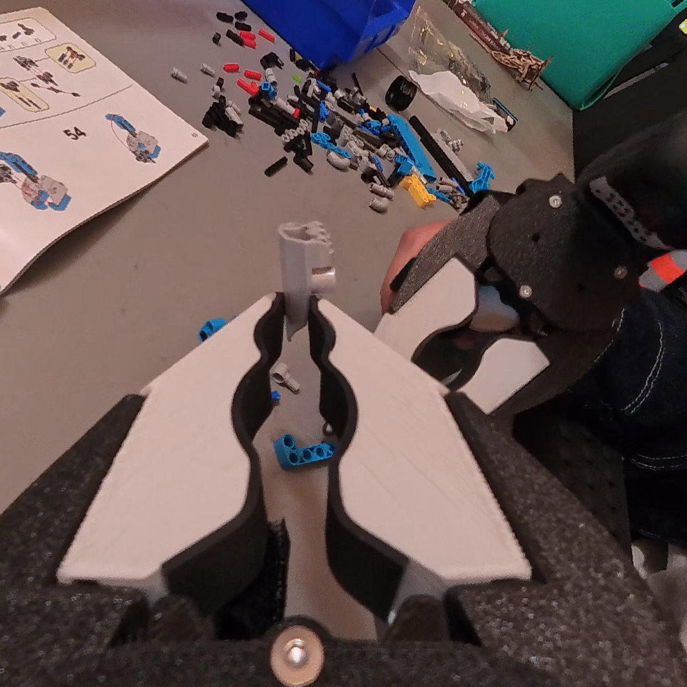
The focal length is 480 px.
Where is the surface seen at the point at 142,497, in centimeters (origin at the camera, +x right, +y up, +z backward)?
(-3.1, -2.4, -7.1)

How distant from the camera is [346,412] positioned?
99mm

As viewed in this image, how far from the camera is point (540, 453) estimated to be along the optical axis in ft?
1.082

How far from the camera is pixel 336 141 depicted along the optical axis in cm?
42.3

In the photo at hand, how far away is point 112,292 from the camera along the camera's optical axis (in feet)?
0.705

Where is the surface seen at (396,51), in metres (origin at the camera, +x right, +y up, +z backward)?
(0.068, 0.400, -0.669)

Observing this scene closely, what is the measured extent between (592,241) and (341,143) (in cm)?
26.2

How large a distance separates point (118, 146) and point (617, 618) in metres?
0.294

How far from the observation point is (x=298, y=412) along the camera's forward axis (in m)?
0.246

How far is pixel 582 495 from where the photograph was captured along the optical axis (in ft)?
1.068

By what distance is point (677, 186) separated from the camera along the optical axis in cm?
15.5

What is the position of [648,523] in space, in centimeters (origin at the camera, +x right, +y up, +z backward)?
(23.3, -14.0, -39.4)

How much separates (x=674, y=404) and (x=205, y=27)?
47.1 cm

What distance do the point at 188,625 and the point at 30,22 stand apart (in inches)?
13.91

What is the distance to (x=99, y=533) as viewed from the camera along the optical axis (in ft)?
0.214

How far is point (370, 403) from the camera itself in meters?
0.093
